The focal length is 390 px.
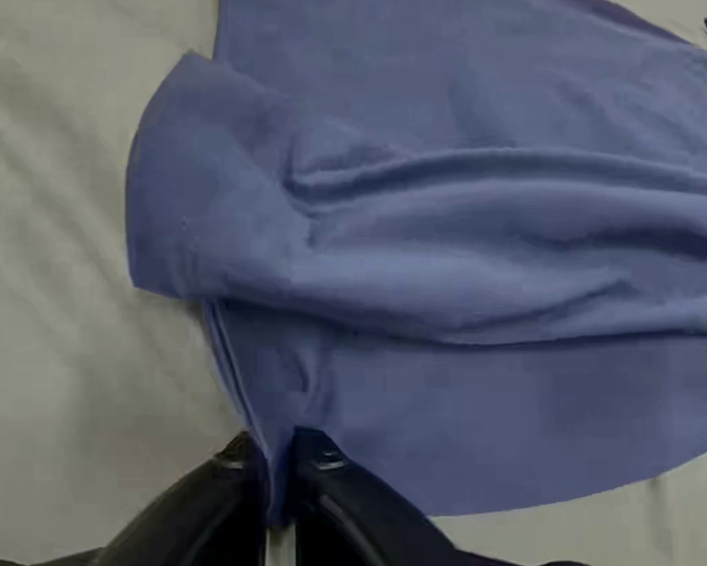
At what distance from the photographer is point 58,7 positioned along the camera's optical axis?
0.480 ft

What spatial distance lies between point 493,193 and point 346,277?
0.063 metres

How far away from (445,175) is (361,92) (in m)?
0.047

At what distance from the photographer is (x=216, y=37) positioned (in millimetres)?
141

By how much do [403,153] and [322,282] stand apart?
0.056 metres

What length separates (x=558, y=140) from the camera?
0.151 metres

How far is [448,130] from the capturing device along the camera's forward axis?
0.473ft

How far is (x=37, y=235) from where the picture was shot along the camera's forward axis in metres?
0.111

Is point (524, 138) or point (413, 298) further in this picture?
point (524, 138)

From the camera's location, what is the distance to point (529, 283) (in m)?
0.134

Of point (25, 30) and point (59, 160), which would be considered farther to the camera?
point (25, 30)

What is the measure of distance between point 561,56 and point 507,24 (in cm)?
3.2

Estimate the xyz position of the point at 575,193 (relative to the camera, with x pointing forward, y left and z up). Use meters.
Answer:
(0.140, -0.089, 0.033)

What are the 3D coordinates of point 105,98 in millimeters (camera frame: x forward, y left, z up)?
(127, 99, 76)

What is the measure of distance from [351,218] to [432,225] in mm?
28

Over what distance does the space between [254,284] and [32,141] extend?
0.115 m

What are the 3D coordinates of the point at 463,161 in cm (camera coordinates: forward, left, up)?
(13.8, -4.1, 4.3)

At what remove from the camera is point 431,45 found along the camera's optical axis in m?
0.155

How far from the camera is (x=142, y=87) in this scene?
130 mm

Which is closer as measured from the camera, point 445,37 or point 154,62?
point 154,62

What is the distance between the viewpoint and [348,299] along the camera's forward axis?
0.394 ft
